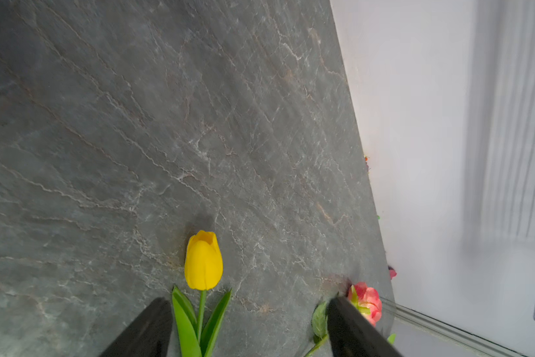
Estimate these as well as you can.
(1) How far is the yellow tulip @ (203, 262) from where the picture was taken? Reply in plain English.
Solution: Relative to the camera, the yellow tulip @ (203, 262) sits at a depth of 0.181 m.
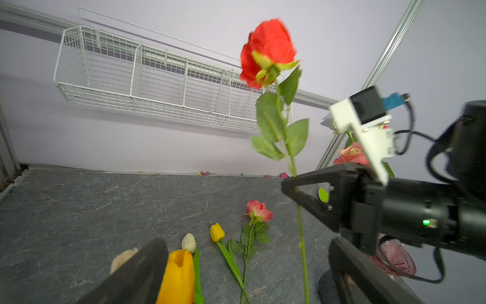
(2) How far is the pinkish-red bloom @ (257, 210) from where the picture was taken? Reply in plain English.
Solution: Relative to the camera, the pinkish-red bloom @ (257, 210) sits at a depth of 0.566 m.
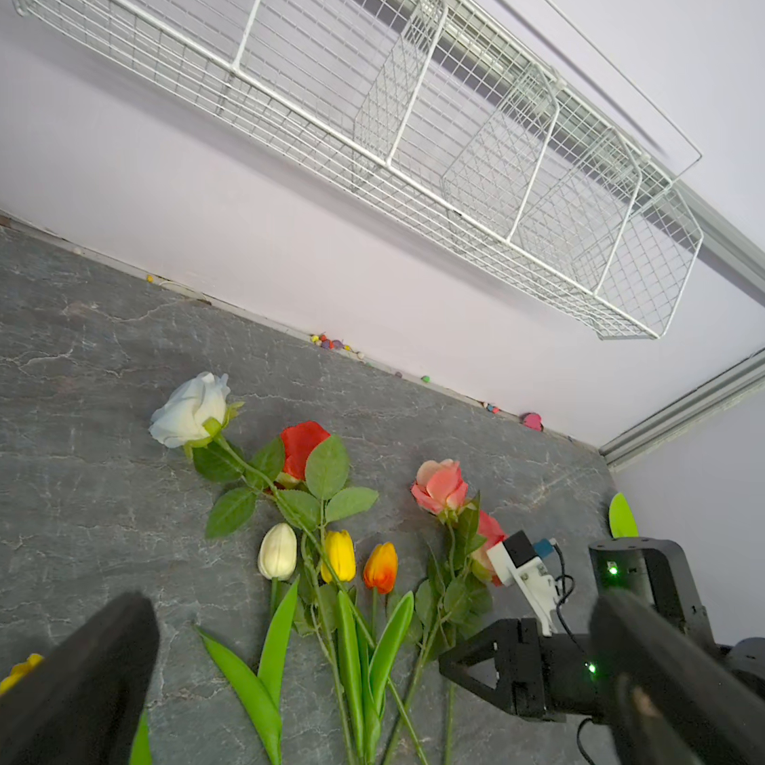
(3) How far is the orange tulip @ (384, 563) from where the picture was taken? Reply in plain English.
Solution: Relative to the camera, the orange tulip @ (384, 563) sits at a depth of 0.463 m.
